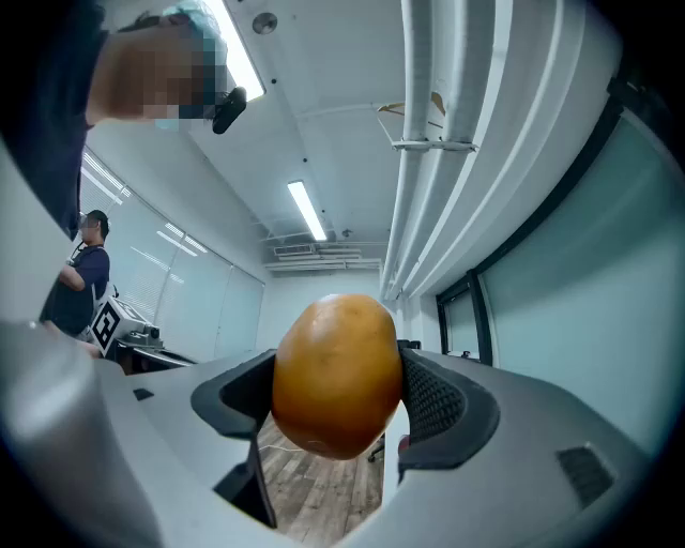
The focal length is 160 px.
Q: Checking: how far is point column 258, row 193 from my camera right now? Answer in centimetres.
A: Maybe 261.4 cm.
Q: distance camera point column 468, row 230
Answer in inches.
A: Close to 40.1 in.
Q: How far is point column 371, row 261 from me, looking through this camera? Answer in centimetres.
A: 351.3 cm.
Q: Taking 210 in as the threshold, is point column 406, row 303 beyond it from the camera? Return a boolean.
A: False
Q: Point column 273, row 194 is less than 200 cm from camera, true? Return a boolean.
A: False
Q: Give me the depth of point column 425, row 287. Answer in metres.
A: Point column 425, row 287 sits about 2.085 m away.
